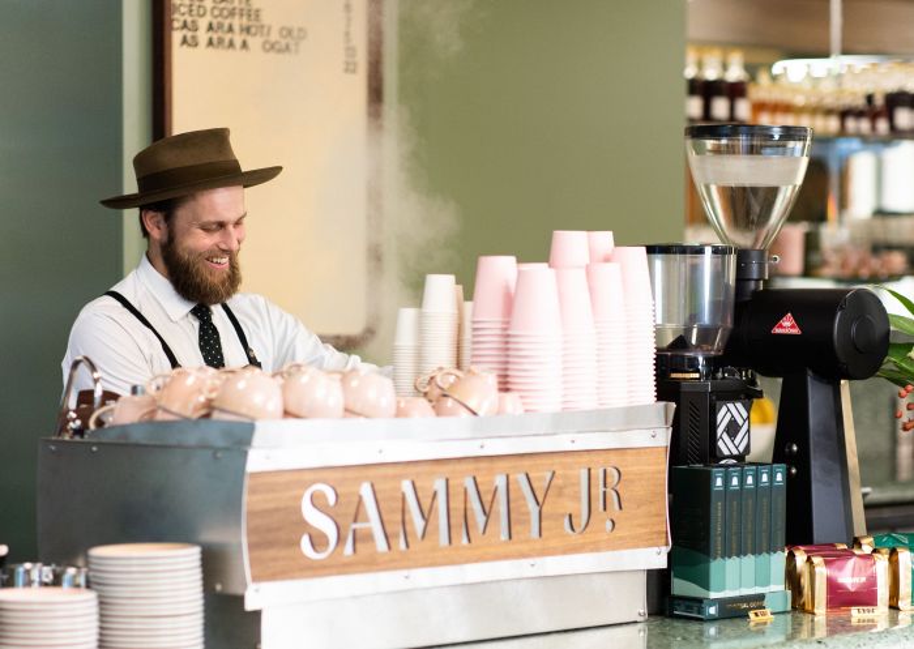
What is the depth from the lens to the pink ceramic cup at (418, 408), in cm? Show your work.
Edges: (395, 414), (436, 414)
Actual size across the line of sight ≈ 5.4 cm
Apparent size = 436 - 395 = 41 px
Focal length ≈ 2410 px
Distance from the camera = focal length · actual size / apparent size = 2410 · 5.4 / 41 = 317.4 cm
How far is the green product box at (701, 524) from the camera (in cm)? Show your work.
Edges: (697, 466), (698, 597)
Actual size across the line of sight ≈ 19.9 cm
Apparent size = √((698 - 697)² + (597 - 466)²) = 131 px
Distance from the camera = focal length · actual size / apparent size = 2410 · 19.9 / 131 = 366.1 cm
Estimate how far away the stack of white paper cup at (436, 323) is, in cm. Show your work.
Edges: (441, 274), (437, 369)
Actual size across the line of sight ≈ 15.0 cm
Apparent size = √((441 - 437)² + (369 - 274)²) = 95 px
Distance from the camera = focal length · actual size / apparent size = 2410 · 15.0 / 95 = 380.5 cm
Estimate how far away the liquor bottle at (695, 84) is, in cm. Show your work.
Edges: (692, 46), (695, 121)
Actual size across the line of sight ≈ 33.1 cm
Apparent size = √((695 - 692)² + (121 - 46)²) = 75 px
Distance from the camera = focal length · actual size / apparent size = 2410 · 33.1 / 75 = 1063.6 cm
